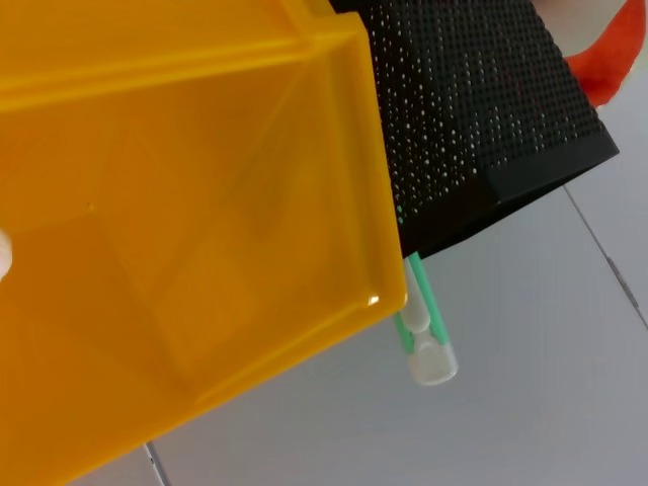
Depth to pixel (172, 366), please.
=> 303 millimetres or so.
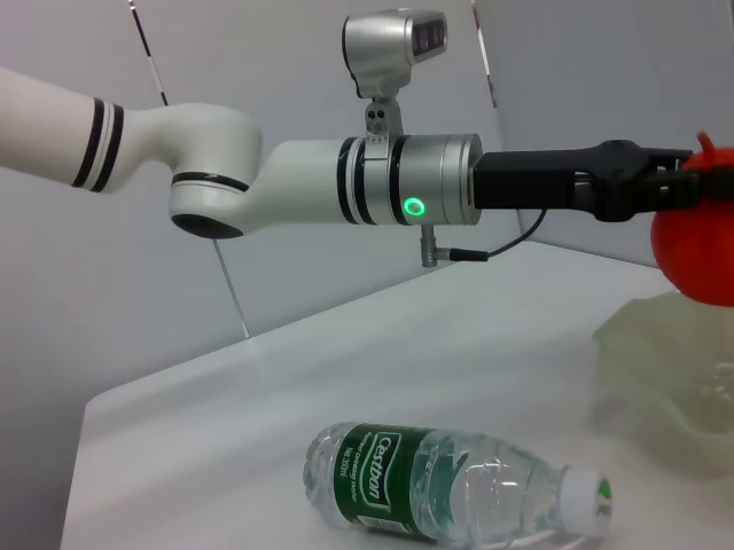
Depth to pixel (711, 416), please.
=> 451 millimetres or so.
